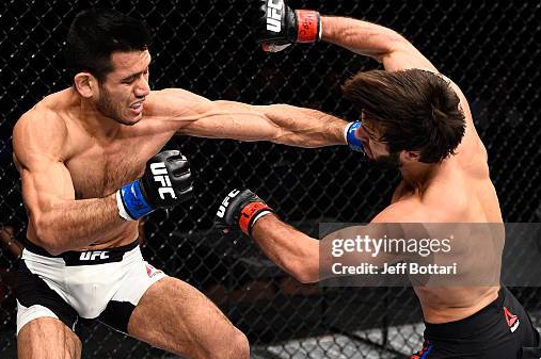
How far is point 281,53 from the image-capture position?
3.96 metres

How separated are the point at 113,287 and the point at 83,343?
1.25 metres

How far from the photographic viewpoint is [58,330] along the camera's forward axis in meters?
2.23

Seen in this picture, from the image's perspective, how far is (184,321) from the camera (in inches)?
91.2

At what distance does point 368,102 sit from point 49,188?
79cm

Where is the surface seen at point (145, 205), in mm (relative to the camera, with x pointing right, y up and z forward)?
(-283, -58, 2059)

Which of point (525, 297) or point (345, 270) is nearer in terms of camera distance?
point (345, 270)

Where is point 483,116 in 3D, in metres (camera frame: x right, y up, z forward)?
(1.00, 0.30, 4.29)

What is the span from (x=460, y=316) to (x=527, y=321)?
0.74 feet

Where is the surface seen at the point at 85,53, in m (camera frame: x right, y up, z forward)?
(-0.46, 0.31, 2.27)

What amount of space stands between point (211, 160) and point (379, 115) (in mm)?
1765

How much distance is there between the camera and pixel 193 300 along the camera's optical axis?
2343 millimetres

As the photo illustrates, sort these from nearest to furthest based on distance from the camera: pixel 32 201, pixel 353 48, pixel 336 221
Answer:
1. pixel 32 201
2. pixel 353 48
3. pixel 336 221

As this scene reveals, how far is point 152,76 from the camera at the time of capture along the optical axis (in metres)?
3.67

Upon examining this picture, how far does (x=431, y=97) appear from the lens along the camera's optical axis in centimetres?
212

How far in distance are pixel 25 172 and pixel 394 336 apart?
2.18 m

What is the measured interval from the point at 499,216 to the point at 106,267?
104 centimetres

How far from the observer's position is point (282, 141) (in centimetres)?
258

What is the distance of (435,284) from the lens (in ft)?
7.38

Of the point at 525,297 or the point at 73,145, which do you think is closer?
the point at 73,145

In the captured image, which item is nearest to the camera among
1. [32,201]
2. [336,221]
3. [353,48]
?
[32,201]

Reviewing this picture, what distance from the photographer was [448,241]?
7.17 feet
